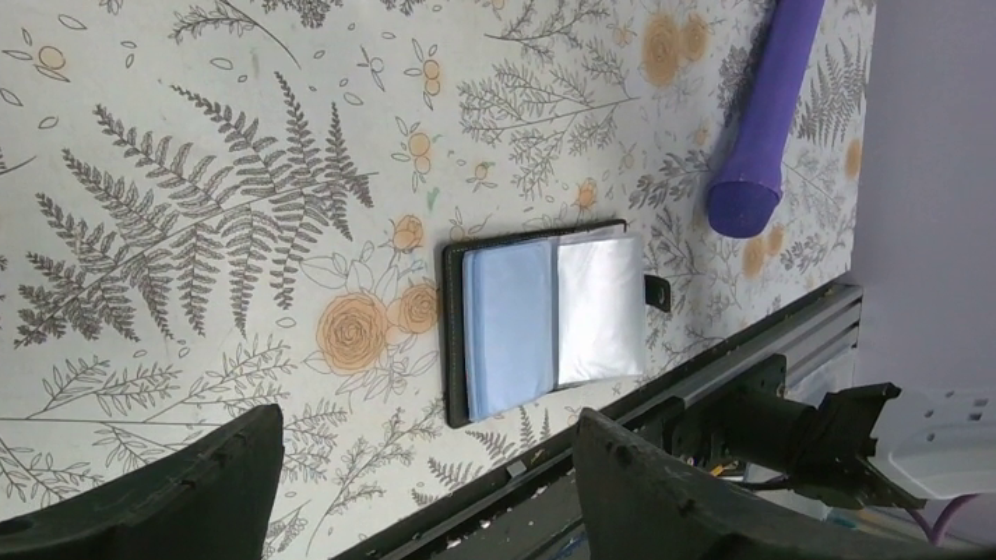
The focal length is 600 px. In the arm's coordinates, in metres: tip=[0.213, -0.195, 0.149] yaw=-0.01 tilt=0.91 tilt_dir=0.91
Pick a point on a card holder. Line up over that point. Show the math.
Card holder: at (549, 321)
Spot straight below the gripper: (226, 335)
Error right in the picture ~ 0.193 m
Error up in the picture ~ -0.012 m, ignoring height (the point only appears above the landing spot because of the viewpoint)
Picture right, in the arm's axes = (cos(yaw), sin(yaw)) = (cos(-0.01), sin(-0.01)) = (1.000, -0.010)
Picture up, in the arm's axes = (-sin(yaw), cos(yaw)) = (0.010, 1.000)
Move = error right * picture right + error up * picture up = 0.193 * (1.000, -0.010) + (-0.012) * (0.010, 1.000) = (0.193, -0.014) m
New position = tip + move = (0.213, -0.195) + (0.193, -0.014) = (0.406, -0.209) m
Distance to move = sqrt(0.193**2 + (-0.014)**2) = 0.194 m
Lined up already (within 0.02 m)? 0.194 >= 0.02, so no
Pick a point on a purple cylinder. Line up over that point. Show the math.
Purple cylinder: at (766, 112)
Spot straight below the gripper: (226, 335)
Error right in the picture ~ 0.404 m
Error up in the picture ~ 0.131 m
Picture right, in the arm's axes = (cos(yaw), sin(yaw)) = (cos(-0.01), sin(-0.01)) = (1.000, -0.010)
Picture up, in the arm's axes = (-sin(yaw), cos(yaw)) = (0.010, 1.000)
Move = error right * picture right + error up * picture up = 0.404 * (1.000, -0.010) + 0.131 * (0.010, 1.000) = (0.405, 0.127) m
New position = tip + move = (0.213, -0.195) + (0.405, 0.127) = (0.618, -0.068) m
Distance to move = sqrt(0.405**2 + 0.127**2) = 0.424 m
Lined up already (within 0.02 m)? 0.424 >= 0.02, so no
